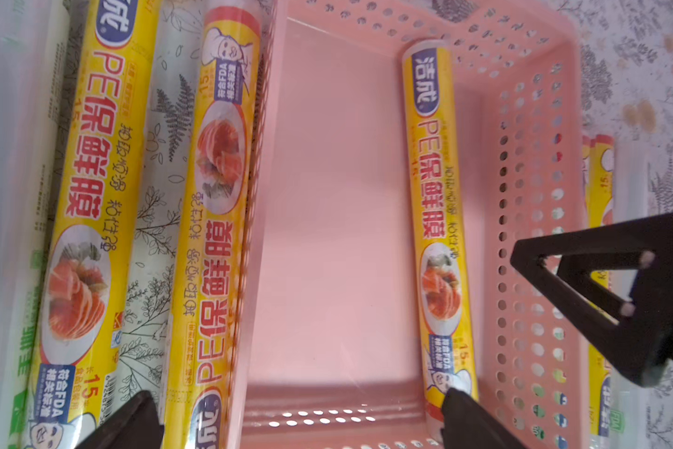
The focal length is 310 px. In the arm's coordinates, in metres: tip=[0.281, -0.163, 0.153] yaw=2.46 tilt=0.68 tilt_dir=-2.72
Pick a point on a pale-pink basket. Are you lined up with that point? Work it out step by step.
Pale-pink basket: at (327, 410)
Spot straight below the gripper: (240, 324)
Gap right in the image ≈ 0.066 m
Gap up in the image ≈ -0.064 m
Image right, in the arm's axes = (cos(yaw), sin(yaw)) = (cos(2.46), sin(2.46)) = (-0.777, 0.630)
Image up, in the arm's axes = (-sin(yaw), cos(yaw)) = (-0.630, -0.777)
Move = gap right × image right + gap up × image up = 0.066 × (-0.777, 0.630) + (-0.064) × (-0.630, -0.777) = (-0.011, 0.091) m
Target = tip + move = (0.281, -0.163) + (-0.011, 0.091) = (0.270, -0.072) m
Length of the move = √((-0.011)² + 0.091²) = 0.092 m
Lined up (within 0.02 m)? 0.092 ≥ 0.02, so no
